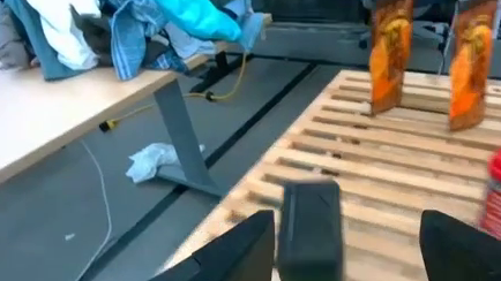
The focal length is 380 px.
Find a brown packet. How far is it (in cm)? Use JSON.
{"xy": [393, 2], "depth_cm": 35.0}
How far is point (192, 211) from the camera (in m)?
1.792
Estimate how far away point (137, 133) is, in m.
2.447
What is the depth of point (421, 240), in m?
0.106
